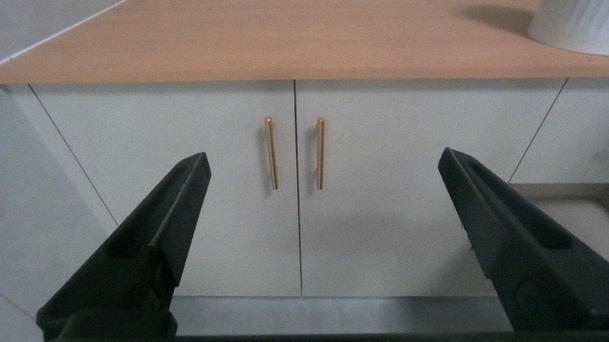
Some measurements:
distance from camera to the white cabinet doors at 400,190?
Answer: Looking through the camera, the white cabinet doors at 400,190 is about 0.585 meters away.
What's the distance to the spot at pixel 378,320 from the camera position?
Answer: The spot at pixel 378,320 appears at a camera distance of 0.921 meters.
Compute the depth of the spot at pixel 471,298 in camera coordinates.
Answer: The spot at pixel 471,298 has a depth from the camera of 0.964 meters.
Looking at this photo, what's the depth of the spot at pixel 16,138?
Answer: From the lens, the spot at pixel 16,138 is about 0.454 meters away.
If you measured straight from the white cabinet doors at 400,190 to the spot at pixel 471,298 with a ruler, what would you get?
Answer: From the white cabinet doors at 400,190 to the spot at pixel 471,298 it is 0.626 meters.
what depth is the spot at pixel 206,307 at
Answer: The depth of the spot at pixel 206,307 is 0.951 meters.
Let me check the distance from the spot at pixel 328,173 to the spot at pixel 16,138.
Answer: The 3D distance between the spot at pixel 328,173 and the spot at pixel 16,138 comes to 0.477 meters.
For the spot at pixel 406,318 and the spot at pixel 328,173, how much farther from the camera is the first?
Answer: With the spot at pixel 328,173 set to zero depth, the spot at pixel 406,318 sits at 0.375 meters.
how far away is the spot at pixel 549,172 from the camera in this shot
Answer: From the lens, the spot at pixel 549,172 is about 0.565 meters away.
